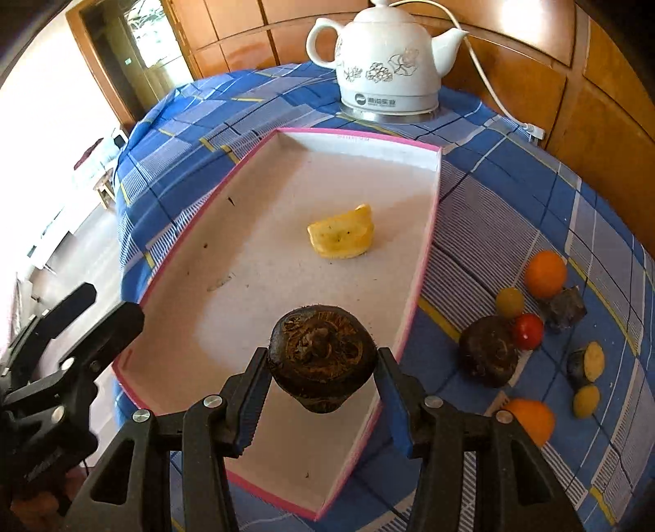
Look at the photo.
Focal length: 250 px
Question: With a gradient filter shading the upper part of the frame, which of the white kettle seen at (371, 82) or the yellow fruit seen at (344, 235) receives heavier shading?
a: the yellow fruit b: the white kettle
Answer: b: the white kettle

Question: Suppose the picture is mirrored left-to-right. Is the yellow ball seen at (510, 302) then to the right or left of the white kettle seen at (371, 82)?
a: left b: right
Answer: a: left

Question: Is it false that the yellow ball seen at (510, 302) sits right of the photo's centre?
a: no b: yes
Answer: a: no

Question: Scanning upward from the bottom edge of the image, which of the yellow ball seen at (510, 302) or the white kettle seen at (371, 82) do you hit first?
a: the yellow ball b: the white kettle
Answer: a: the yellow ball

